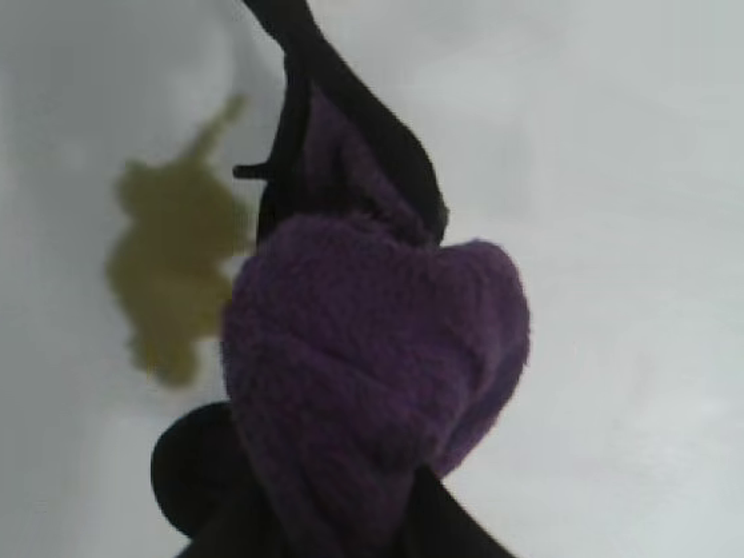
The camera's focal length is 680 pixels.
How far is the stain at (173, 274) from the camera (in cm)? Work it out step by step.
True span ≈ 7.5 cm
Endpoints: (159, 379), (192, 140)
Apparent span = sqrt((192 - 159)^2 + (379 - 140)^2) = 241 px
Depth = focal length * true span / apparent span = 680 * 7.5 / 241 = 21.2 cm
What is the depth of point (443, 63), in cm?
20.0
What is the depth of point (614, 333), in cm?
21.0
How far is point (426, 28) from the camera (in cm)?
19.9
